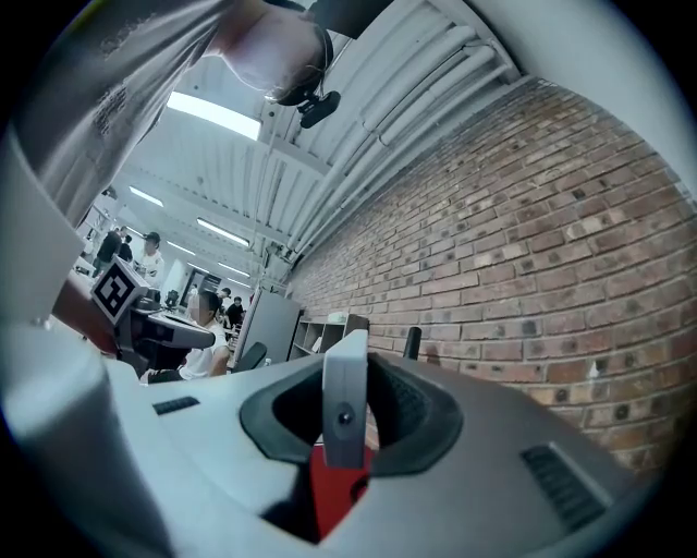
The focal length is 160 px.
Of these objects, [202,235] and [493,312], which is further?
[202,235]

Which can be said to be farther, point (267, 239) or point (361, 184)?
point (267, 239)

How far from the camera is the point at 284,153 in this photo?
1.434 m

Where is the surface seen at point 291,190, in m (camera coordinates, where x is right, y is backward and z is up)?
(-0.917, -2.218, 1.274)

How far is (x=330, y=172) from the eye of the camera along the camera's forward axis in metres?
1.392

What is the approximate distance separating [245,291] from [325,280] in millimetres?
4268

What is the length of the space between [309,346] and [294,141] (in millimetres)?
2105

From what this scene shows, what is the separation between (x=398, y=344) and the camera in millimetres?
665

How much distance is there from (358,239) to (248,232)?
314.6 centimetres

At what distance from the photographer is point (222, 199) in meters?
2.545

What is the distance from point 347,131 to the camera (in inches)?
52.04

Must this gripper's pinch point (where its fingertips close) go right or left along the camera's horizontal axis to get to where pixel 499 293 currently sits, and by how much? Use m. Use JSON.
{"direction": "right", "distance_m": 0.455}

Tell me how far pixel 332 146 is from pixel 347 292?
5.084 feet

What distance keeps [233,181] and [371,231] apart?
8.324 ft

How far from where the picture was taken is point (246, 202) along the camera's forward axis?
8.408 ft

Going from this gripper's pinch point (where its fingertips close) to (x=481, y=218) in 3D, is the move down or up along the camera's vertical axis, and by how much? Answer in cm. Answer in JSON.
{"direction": "up", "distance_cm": 27.4}

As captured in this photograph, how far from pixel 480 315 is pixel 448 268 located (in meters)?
0.226

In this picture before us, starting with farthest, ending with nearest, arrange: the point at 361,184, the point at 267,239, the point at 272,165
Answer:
the point at 267,239, the point at 272,165, the point at 361,184

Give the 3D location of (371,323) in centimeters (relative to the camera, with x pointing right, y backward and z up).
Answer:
(10.4, -86.5, -25.8)

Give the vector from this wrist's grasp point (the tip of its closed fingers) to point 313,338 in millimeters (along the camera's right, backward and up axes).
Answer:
(-312, -1152, -456)

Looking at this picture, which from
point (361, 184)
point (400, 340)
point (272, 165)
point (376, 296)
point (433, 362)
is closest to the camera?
point (433, 362)

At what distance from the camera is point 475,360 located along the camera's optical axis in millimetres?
393

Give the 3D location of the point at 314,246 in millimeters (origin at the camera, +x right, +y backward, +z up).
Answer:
(-718, -2997, 532)

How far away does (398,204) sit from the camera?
109.1 centimetres

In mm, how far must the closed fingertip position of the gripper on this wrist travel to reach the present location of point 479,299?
542

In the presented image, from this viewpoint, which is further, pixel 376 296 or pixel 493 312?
pixel 376 296

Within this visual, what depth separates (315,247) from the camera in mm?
2883
